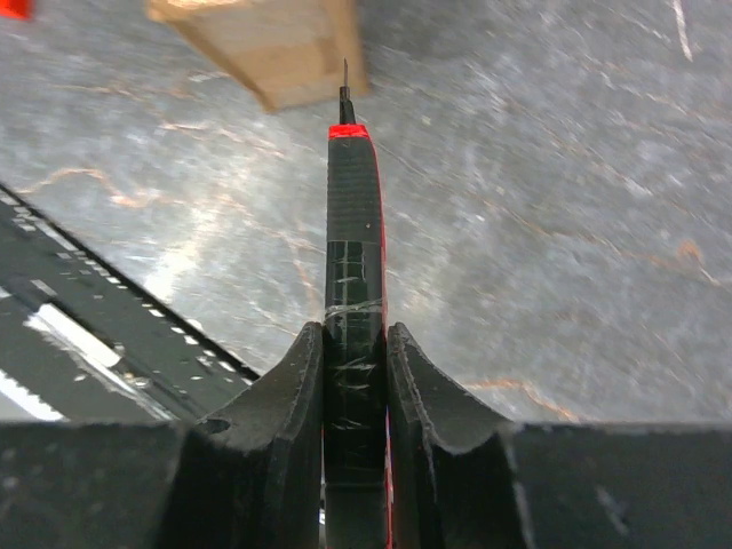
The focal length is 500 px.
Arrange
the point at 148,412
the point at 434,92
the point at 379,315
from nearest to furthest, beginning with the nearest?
the point at 379,315
the point at 434,92
the point at 148,412

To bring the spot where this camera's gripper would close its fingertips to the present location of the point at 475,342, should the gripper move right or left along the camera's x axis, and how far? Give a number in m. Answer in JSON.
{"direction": "right", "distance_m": 0.083}

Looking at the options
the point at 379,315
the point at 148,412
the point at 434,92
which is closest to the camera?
the point at 379,315

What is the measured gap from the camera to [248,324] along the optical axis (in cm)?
37.2

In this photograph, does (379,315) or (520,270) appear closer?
(379,315)

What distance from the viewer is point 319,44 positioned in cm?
25.0

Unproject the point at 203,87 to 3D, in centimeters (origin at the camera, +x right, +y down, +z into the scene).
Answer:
(-11.8, -13.5, 35.6)

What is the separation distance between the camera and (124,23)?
1.160 ft

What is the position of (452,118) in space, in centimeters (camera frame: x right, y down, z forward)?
(6.1, -11.1, 35.2)

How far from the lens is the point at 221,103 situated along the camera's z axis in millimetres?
357

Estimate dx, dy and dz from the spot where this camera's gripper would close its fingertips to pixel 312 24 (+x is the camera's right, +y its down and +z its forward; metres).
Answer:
(-0.022, -0.132, 0.076)

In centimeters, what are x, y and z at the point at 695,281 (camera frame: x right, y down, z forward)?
(24.0, 0.5, 35.8)

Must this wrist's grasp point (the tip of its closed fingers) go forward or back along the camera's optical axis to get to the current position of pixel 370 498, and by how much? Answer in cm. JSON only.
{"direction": "back", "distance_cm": 3.0}

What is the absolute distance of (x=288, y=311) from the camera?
0.370 metres

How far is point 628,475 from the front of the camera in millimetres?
33

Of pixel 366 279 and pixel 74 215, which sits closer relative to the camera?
pixel 366 279

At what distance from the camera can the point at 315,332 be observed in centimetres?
13.2

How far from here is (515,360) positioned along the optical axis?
0.368 metres

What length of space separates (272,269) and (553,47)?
0.254 meters

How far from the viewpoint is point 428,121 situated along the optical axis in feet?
1.158

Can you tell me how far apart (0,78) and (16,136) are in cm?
4.3

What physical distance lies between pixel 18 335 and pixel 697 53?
21.16 inches

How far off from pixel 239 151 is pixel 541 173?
0.717 feet

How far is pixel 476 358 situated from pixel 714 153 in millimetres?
222

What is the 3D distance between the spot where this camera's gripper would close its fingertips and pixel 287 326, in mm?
229

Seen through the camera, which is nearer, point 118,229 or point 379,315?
point 379,315

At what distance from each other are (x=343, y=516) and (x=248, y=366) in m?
0.269
